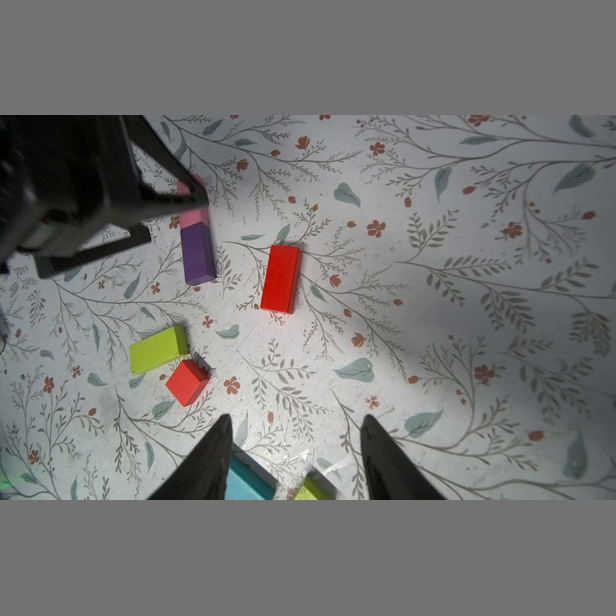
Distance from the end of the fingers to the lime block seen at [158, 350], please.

195mm

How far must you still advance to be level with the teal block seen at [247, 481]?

39mm

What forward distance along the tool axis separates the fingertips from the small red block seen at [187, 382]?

93mm

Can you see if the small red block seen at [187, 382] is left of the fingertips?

yes

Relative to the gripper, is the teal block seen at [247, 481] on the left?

yes

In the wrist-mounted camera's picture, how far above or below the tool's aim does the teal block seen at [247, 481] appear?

121mm down

